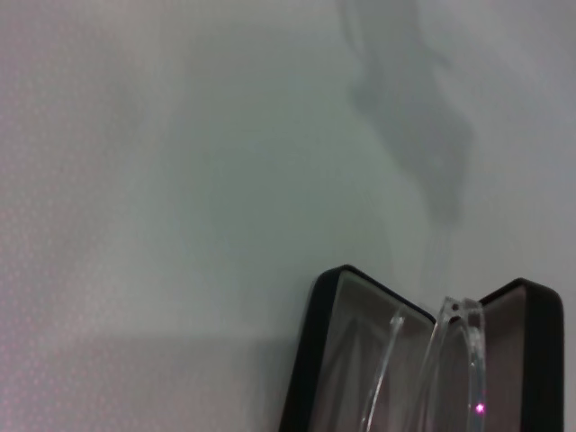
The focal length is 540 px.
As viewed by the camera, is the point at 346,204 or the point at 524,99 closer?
the point at 346,204

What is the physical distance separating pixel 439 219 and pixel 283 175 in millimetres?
97

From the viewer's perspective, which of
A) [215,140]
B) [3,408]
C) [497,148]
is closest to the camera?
[3,408]

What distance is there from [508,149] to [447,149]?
6.2 cm

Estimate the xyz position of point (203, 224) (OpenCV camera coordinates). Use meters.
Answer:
(-0.033, 0.003, 0.199)

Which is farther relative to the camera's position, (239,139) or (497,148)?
(497,148)

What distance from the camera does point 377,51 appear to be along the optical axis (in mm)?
290

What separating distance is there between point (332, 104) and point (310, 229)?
0.067 metres

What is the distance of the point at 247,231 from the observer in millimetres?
210

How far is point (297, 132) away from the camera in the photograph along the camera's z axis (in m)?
0.239

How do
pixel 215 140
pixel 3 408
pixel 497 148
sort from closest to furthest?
pixel 3 408, pixel 215 140, pixel 497 148

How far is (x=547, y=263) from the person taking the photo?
33.0 centimetres

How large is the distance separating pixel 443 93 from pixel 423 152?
0.159 ft

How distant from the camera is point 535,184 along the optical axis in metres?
0.348

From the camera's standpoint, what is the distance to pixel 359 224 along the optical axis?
24.6 cm

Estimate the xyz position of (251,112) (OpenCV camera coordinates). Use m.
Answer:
(-0.018, -0.043, 0.227)

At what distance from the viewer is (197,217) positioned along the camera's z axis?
198 millimetres

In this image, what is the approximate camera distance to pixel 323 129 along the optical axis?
0.250m

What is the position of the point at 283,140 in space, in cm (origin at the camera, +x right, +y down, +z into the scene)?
(-0.4, -3.3, 23.3)

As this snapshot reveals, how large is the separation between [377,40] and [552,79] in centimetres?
19.0

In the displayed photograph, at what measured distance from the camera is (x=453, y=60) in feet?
1.083

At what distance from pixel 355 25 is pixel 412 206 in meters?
0.099

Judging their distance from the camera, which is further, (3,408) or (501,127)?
(501,127)
